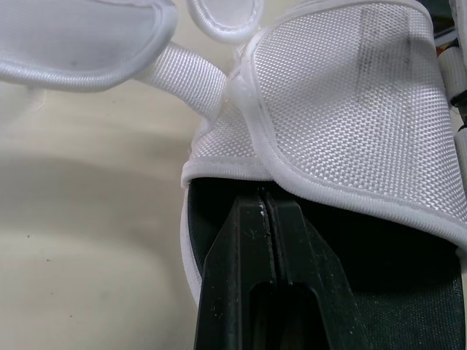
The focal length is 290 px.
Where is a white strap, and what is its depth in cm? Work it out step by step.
Location: (180, 72)
Edge pixels: (175, 96), (198, 56)
Apparent size = √((198 − 175)² + (96 − 56)²) = 46 px
True size ≈ 1.6 cm
Depth = focal length × true size ÷ apparent size = 290 × 1.6 ÷ 46 = 10.1 cm
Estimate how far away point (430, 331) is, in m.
0.082
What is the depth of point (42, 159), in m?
0.130
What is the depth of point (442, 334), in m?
0.082
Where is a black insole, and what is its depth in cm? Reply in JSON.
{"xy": [409, 308], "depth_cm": 8.4}
